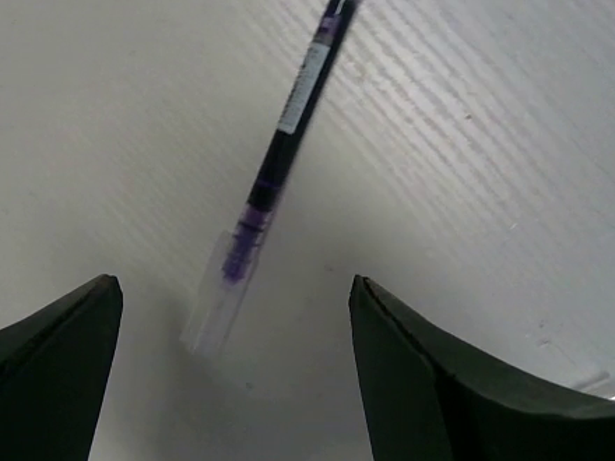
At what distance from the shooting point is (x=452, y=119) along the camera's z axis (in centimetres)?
18.4

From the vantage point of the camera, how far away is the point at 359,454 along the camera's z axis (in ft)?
0.66

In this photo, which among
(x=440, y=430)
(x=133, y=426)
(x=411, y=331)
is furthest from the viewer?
(x=133, y=426)

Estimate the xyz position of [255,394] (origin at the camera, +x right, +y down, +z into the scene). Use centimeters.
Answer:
(-1.9, 6.0, 20.0)

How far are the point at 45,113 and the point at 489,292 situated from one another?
0.17 meters

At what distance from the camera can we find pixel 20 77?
19.1 centimetres

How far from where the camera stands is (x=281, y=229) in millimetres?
192

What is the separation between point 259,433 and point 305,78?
0.419 ft

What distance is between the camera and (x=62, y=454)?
104mm

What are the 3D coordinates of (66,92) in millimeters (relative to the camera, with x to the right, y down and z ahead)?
(-88, -50, 191)

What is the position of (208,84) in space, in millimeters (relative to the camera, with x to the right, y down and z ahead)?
(-34, -51, 187)

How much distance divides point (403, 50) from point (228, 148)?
0.07 meters

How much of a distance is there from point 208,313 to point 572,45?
149 mm

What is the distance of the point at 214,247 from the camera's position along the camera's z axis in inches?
7.62

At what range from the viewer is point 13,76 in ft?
0.63

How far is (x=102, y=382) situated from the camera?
5.19 inches

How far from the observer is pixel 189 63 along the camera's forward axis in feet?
0.61

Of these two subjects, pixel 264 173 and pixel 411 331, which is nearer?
pixel 411 331

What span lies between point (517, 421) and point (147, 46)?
0.17m

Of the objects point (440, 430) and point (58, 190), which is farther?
point (58, 190)

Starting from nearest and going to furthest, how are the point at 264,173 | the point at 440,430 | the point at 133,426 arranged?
the point at 440,430 < the point at 264,173 < the point at 133,426

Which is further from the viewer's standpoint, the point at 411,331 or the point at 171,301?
the point at 171,301

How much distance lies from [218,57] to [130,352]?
11.3cm
